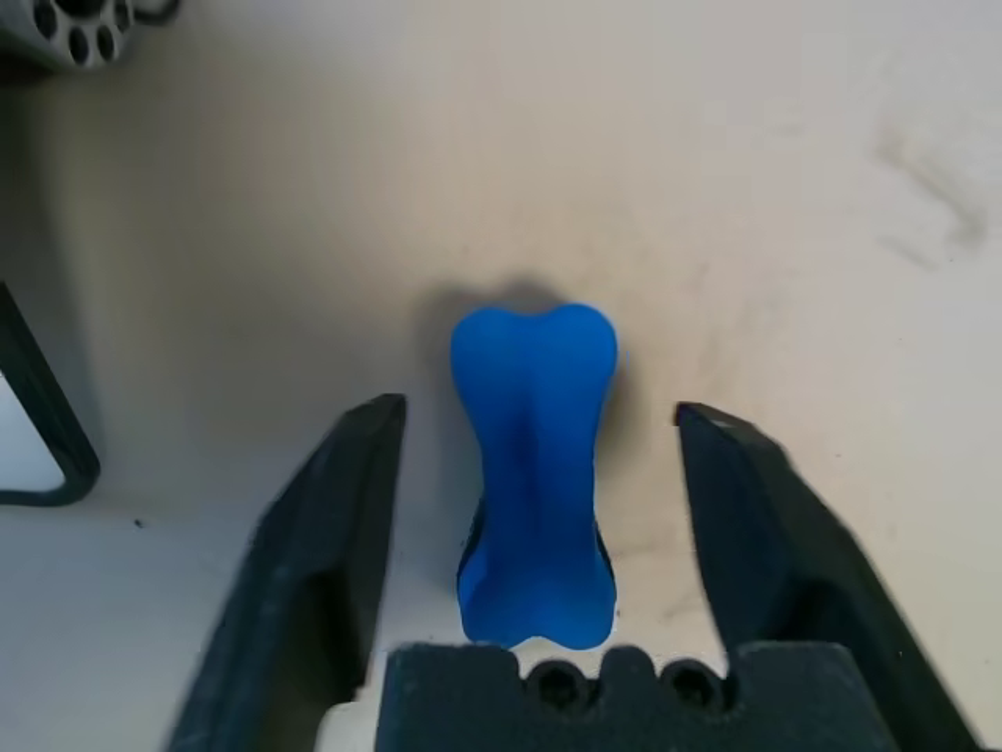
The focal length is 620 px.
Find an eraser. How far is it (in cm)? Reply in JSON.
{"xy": [537, 472], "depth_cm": 11.2}
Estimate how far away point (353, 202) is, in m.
0.130
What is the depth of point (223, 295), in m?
0.130
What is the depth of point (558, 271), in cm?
13.1
